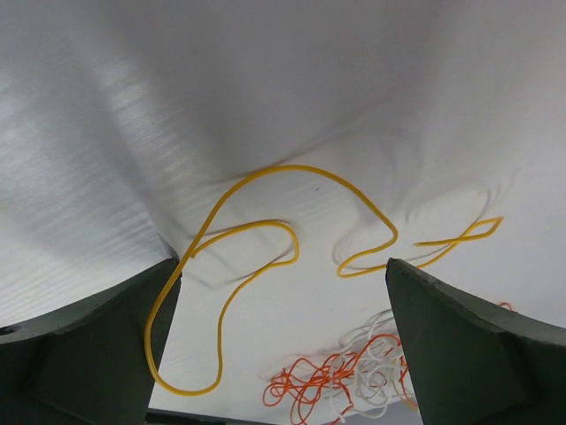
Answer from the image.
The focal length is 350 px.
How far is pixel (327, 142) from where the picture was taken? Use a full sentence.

The range from the camera to pixel (327, 142) is 11.2 cm.

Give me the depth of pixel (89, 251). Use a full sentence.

The distance from the camera to pixel (89, 251) is 13.4 cm.

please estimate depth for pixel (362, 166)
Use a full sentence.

Judging by eye, pixel (362, 166) is 12.5 cm from the camera.

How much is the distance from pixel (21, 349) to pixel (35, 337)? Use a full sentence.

The straight-line distance between pixel (21, 349) and pixel (35, 337) is 0.3 cm.

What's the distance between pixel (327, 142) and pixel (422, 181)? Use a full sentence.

The segment joining pixel (327, 142) and pixel (422, 181) has a length of 5.1 cm.

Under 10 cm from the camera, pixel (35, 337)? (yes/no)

yes

